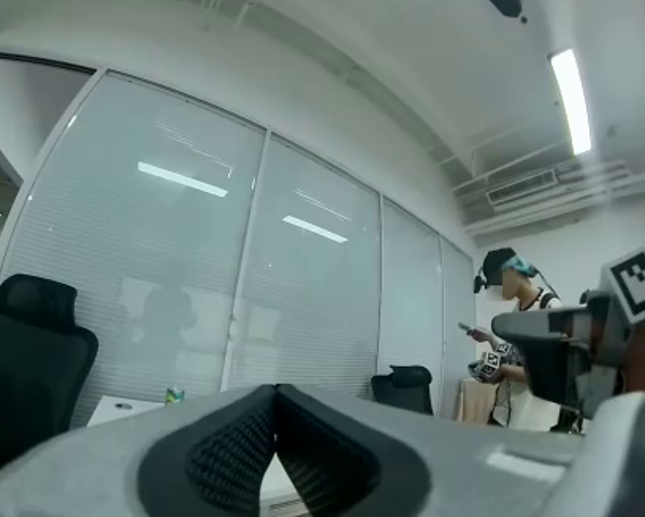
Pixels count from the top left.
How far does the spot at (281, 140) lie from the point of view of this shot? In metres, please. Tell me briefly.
Around 1.48 m.

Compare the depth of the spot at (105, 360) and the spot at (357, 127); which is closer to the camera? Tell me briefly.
Should be the spot at (105, 360).

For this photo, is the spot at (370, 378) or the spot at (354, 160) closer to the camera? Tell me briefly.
The spot at (370, 378) is closest.

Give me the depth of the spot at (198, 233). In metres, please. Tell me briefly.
It's about 1.03 m away.

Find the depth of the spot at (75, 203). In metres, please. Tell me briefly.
0.68 m.

